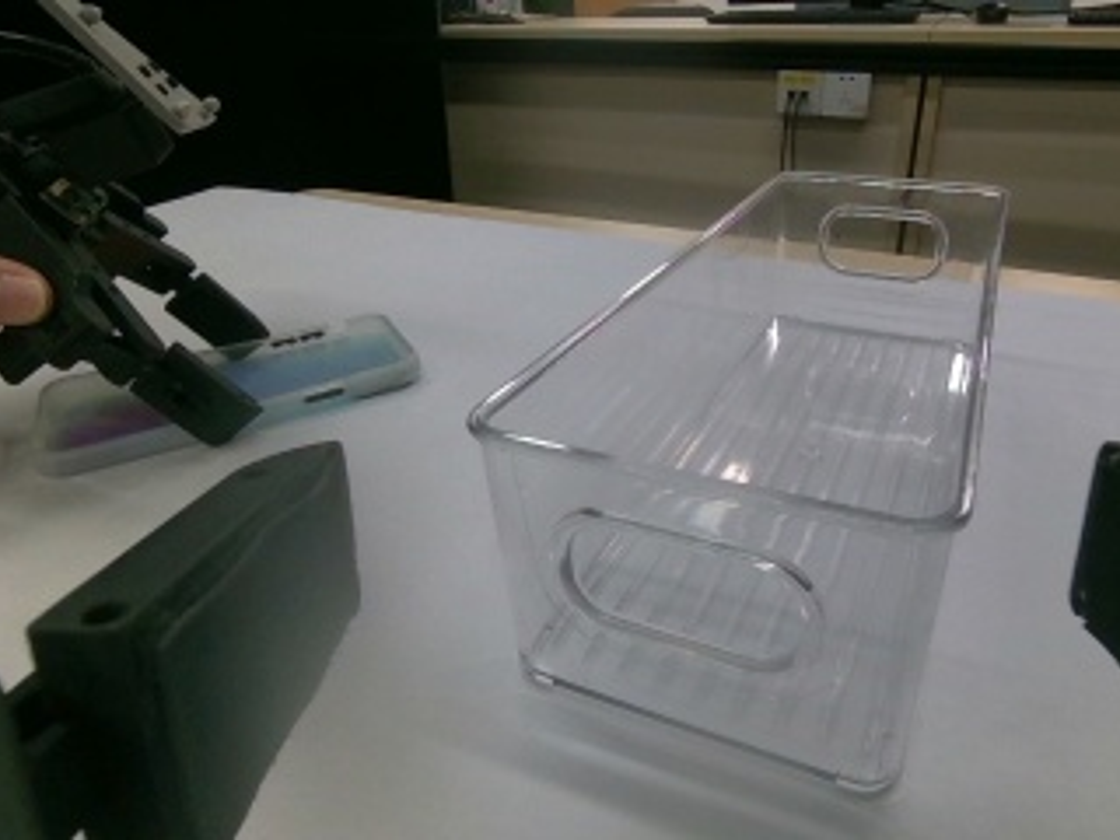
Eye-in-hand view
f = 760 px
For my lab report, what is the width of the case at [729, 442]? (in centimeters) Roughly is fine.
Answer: 9
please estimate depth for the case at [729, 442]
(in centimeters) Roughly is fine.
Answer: 29
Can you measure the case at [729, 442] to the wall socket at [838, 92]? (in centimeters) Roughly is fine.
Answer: 132
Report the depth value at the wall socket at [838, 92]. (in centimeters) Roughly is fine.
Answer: 141
